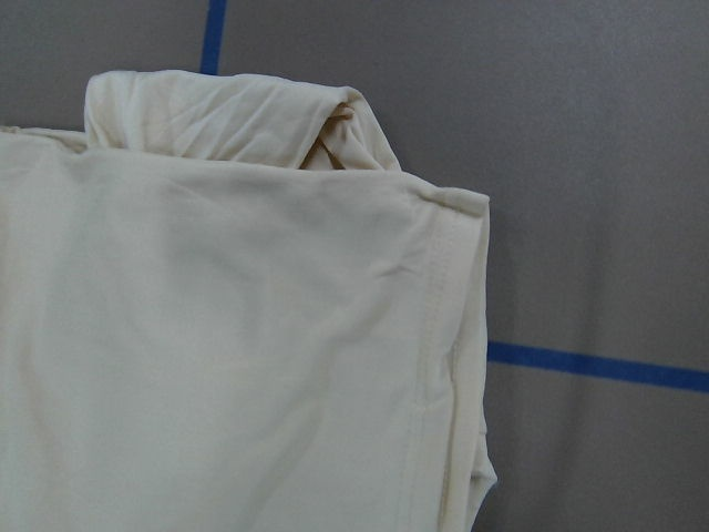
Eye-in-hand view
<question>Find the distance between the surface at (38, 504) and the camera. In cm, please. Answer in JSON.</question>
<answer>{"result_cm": 26.5}</answer>
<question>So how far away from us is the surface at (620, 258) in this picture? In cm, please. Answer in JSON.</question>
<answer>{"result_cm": 24.3}</answer>
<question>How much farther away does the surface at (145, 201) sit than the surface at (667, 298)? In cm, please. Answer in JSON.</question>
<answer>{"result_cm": 3.6}</answer>
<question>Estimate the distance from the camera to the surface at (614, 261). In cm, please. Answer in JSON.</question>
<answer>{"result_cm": 24.3}</answer>
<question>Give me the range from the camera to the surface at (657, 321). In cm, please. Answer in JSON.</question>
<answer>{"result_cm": 23.9}</answer>
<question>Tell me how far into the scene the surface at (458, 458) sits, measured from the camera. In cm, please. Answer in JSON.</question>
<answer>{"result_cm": 24.6}</answer>
